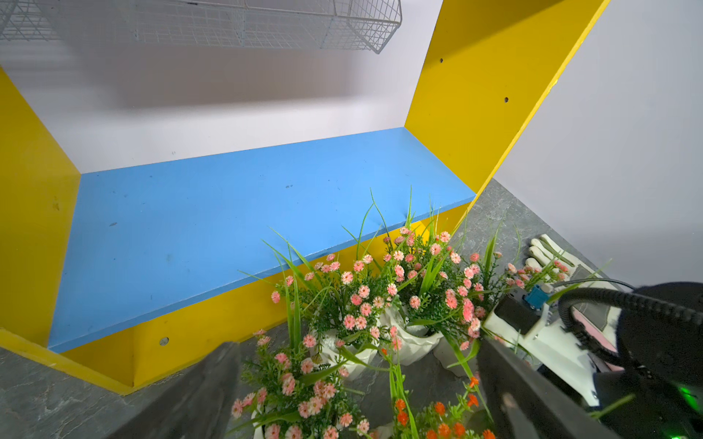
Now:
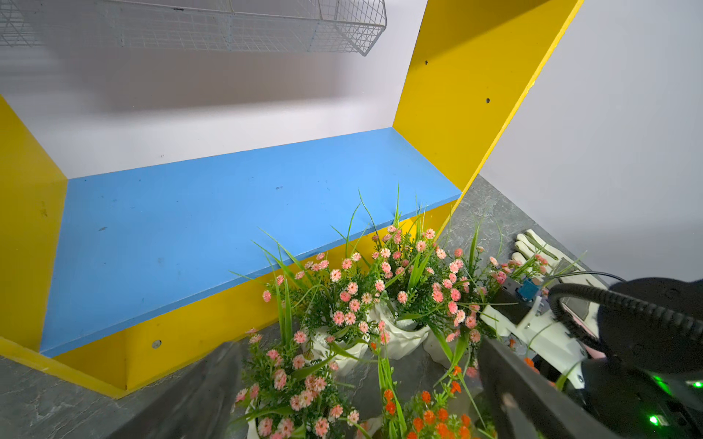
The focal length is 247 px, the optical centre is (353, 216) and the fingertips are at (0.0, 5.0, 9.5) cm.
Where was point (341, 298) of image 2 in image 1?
[351, 301]
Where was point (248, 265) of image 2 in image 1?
[257, 264]
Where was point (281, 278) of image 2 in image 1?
[290, 278]
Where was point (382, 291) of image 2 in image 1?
[394, 295]
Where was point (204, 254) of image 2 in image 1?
[213, 252]
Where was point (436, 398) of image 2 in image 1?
[451, 411]
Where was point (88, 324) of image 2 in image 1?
[96, 320]
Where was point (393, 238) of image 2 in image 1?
[406, 240]
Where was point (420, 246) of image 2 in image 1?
[435, 249]
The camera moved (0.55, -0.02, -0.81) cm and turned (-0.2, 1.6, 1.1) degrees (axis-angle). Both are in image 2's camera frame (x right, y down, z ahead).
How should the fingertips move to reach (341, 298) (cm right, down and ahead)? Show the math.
Same point in image 1: (351, 301)
Lens distortion: small
Without the rotation = (351, 301) rotated by (0.2, -1.6, -1.1) degrees = (346, 300)
Shift in x = 346 - 341 = 5 px, too small to triangulate
Depth by eye ≈ 24.2 cm
Right of the camera ≈ -1.3 cm
Down from the camera ≈ 7.5 cm
Offset = (right, down, depth) - fingertips = (-1.3, 7.5, 24.2) - (0.0, 5.0, 9.5) = (-1.3, 2.5, 14.7) cm
Is that point where the fingertips would close? no
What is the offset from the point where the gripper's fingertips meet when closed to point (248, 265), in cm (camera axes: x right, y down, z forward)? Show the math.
Same point in image 1: (257, 264)
Lens distortion: small
Without the rotation = (257, 264) rotated by (0.2, -1.6, -1.1) degrees = (250, 266)
Shift in x = 250 - 248 = 2 px, too small to triangulate
Depth by eye ≈ 25.9 cm
Right of the camera ≈ -11.1 cm
Down from the camera ≈ 4.8 cm
Offset = (right, down, depth) - fingertips = (-11.1, 4.8, 25.9) - (0.0, 5.0, 9.5) = (-11.1, -0.2, 16.4) cm
Is that point where the fingertips would close? no
